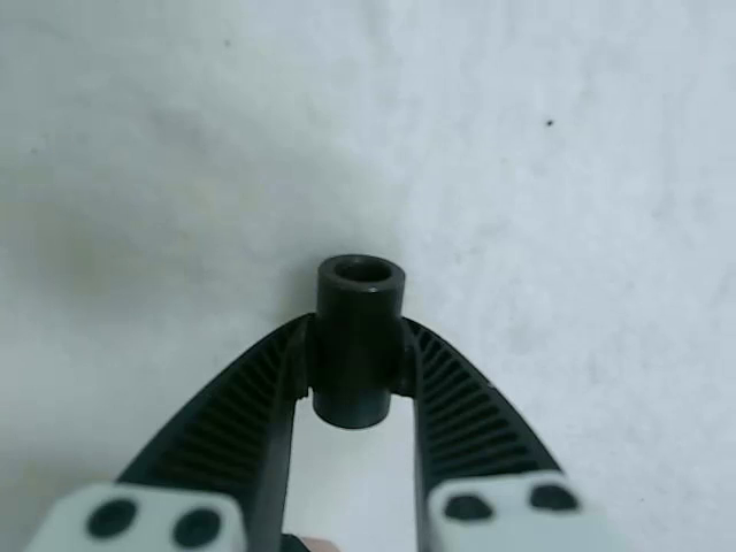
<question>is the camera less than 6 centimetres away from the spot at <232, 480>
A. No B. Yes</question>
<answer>A</answer>
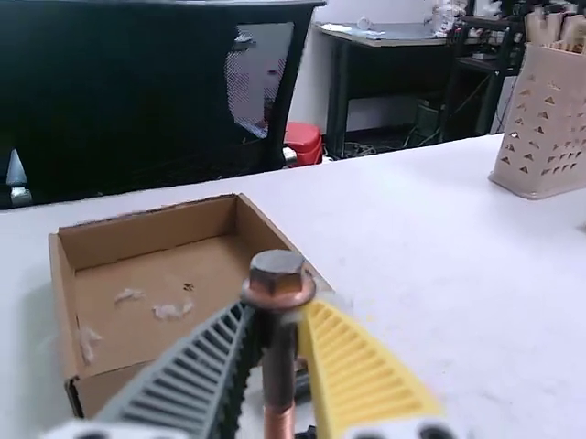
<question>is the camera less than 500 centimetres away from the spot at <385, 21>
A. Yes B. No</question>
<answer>A</answer>
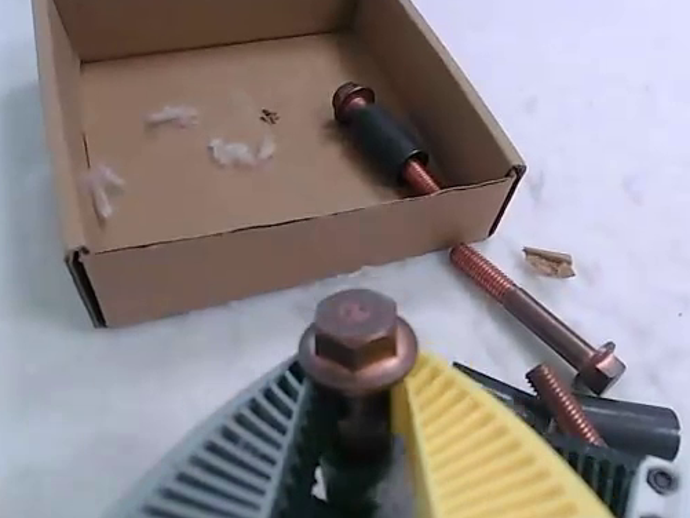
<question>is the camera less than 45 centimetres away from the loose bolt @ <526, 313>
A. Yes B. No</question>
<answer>A</answer>
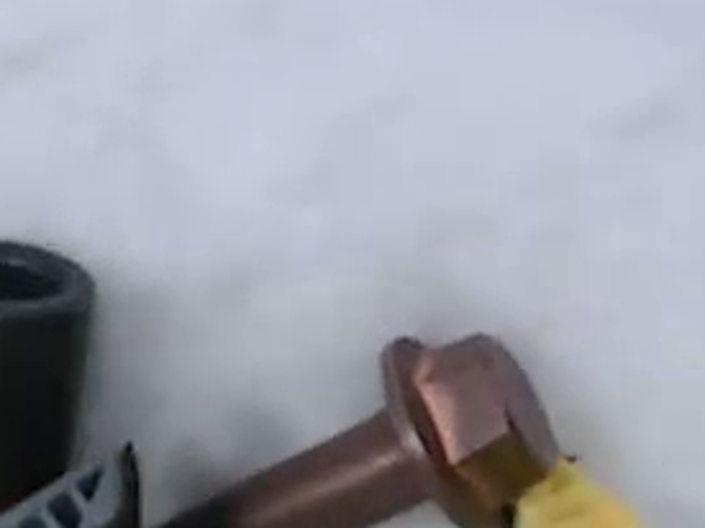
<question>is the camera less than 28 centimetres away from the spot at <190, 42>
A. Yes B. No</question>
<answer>A</answer>
